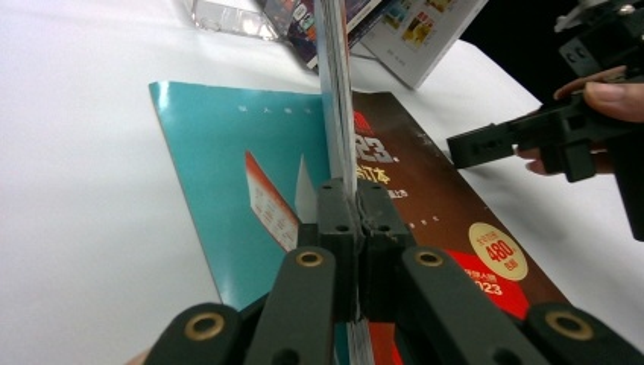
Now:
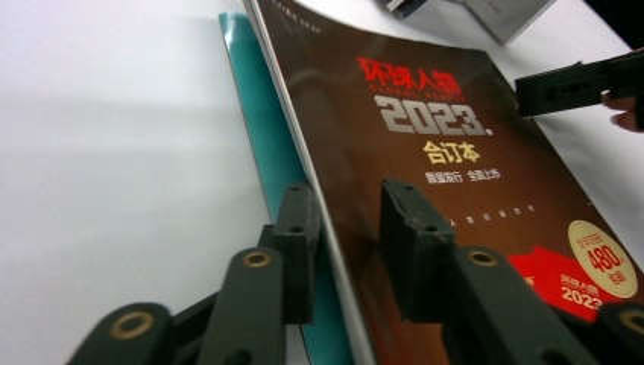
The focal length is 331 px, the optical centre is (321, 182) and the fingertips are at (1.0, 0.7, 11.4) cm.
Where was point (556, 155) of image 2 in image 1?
[456, 172]
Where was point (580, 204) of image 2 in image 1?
[478, 209]
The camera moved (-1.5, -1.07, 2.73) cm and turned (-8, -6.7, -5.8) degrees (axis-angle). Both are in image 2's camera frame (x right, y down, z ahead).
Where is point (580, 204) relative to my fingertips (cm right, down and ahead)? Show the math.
Same point in image 1: (478, 209)
Lens distortion: small
Corrected for the turn = (478, 209) rotated by (8, 6.7, 5.8) degrees = (526, 182)
Parallax in x = 526 - 580 = -54 px
Pixels from centre = 526 - 321 = 205 px
Depth = (focal length × move right - pixels from centre × move ahead) / parallax = (331 × (-1.5) - 205 × 2.73) / (-54) = (-496.5 - 559.65) / (-54) = -1056.15 / (-54) = 19.6 cm
Right of the camera ≈ 15.6 cm
Down from the camera ≈ 1.3 cm
From the fingertips = (right, down, depth) - fingertips = (15.6, 1.3, 19.6) - (1.0, 0.7, 11.4) = (14.6, 0.6, 8.2) cm
Would the fingertips close on that exact spot? no
